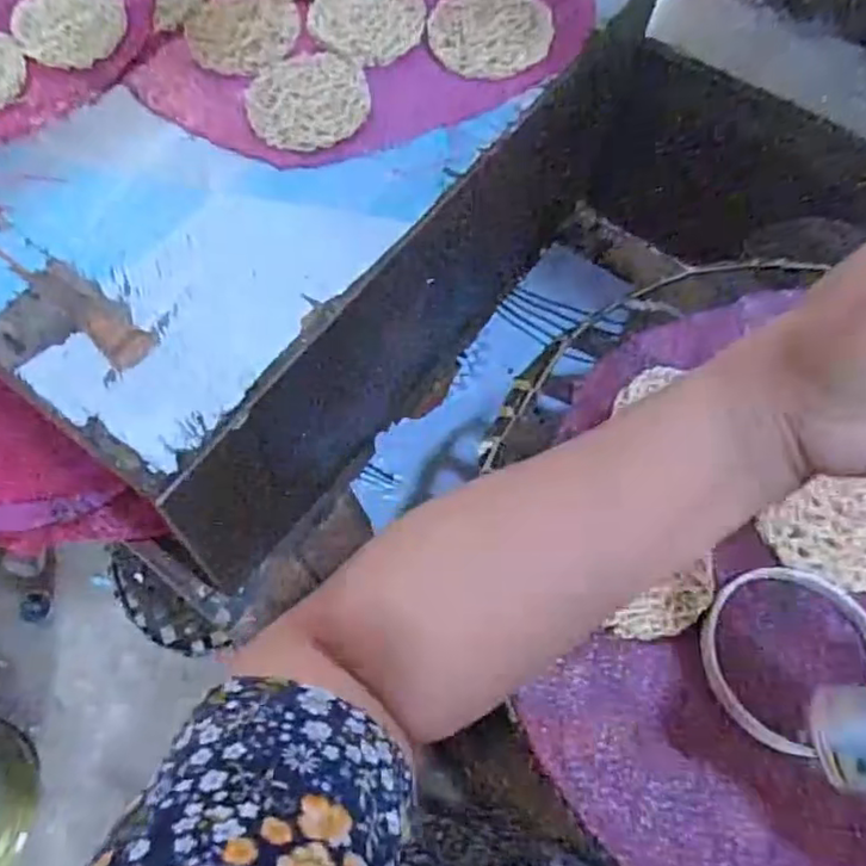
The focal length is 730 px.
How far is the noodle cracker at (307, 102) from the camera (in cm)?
47.2
